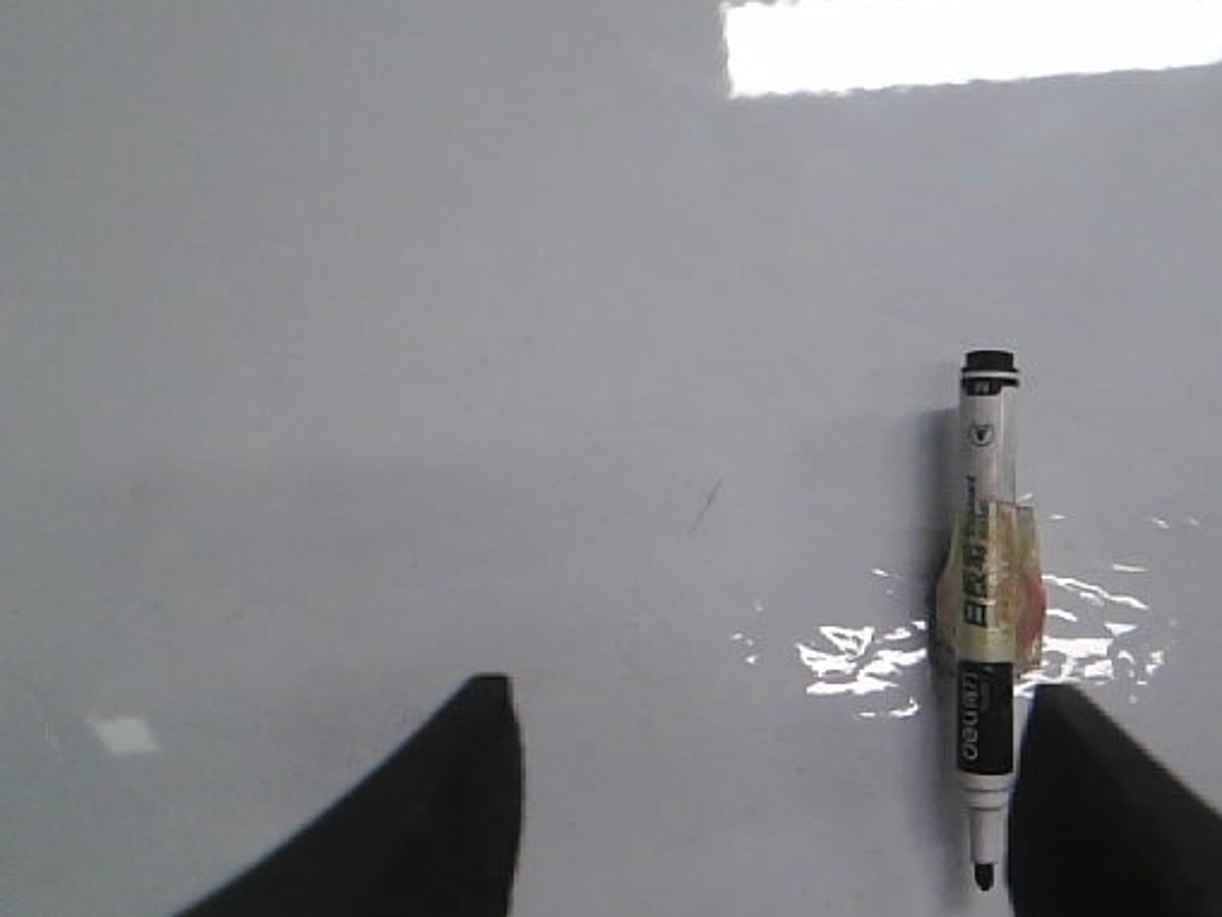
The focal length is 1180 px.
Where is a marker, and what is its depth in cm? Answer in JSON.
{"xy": [990, 534], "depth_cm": 30.7}
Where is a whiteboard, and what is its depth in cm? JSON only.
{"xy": [450, 342], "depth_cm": 33.2}
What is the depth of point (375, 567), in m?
0.320
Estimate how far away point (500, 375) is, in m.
0.331
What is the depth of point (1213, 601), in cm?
33.5
